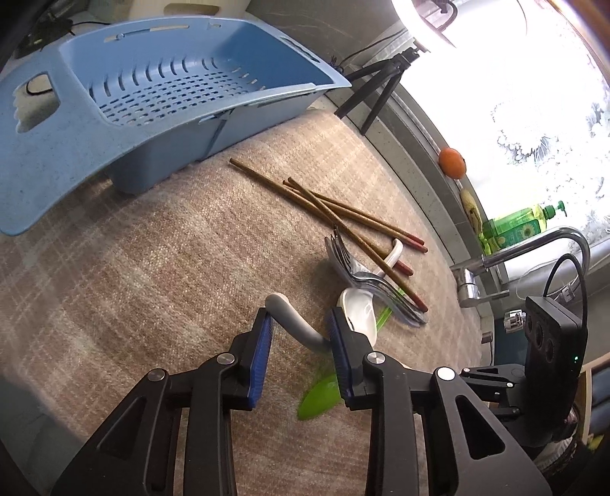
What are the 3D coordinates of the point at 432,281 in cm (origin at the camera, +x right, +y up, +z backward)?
(17.9, -3.7, -28.1)

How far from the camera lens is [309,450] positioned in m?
0.116

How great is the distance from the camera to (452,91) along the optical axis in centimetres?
34.1

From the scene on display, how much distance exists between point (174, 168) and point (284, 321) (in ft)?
0.384

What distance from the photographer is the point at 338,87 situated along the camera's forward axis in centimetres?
22.0

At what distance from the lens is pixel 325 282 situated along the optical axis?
6.75 inches

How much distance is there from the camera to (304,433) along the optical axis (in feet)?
0.392

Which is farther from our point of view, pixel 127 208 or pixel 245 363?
pixel 127 208

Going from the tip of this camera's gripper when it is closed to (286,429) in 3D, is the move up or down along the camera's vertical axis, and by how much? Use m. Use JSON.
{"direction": "down", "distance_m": 0.073}

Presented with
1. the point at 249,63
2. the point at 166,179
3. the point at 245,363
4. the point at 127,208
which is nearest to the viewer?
the point at 245,363

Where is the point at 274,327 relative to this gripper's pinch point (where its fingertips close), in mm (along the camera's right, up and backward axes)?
(-16, -10, -5)

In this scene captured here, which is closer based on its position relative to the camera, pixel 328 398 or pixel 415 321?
pixel 328 398

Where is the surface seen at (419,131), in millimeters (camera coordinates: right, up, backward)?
(272, 280, -434)

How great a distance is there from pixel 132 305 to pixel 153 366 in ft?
0.105

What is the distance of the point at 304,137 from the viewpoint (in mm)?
218

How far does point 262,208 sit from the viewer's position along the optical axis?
16.0 centimetres

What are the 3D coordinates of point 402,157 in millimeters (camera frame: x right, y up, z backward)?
(207, 195, -416)

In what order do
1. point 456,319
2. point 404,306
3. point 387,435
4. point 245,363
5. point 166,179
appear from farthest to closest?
point 456,319 > point 404,306 > point 166,179 > point 245,363 > point 387,435

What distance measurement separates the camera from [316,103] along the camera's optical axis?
1.166 ft

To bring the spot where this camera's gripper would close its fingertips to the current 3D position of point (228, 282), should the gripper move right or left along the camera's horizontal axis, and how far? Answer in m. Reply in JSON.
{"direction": "left", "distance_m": 0.041}

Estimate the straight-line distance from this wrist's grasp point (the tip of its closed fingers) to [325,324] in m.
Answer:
0.037

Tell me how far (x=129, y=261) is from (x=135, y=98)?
0.177 m

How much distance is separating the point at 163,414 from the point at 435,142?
62.1 cm

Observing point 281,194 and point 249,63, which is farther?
point 249,63

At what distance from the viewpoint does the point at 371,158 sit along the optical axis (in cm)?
29.0

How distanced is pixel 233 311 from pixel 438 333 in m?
0.259

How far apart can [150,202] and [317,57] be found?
305 millimetres
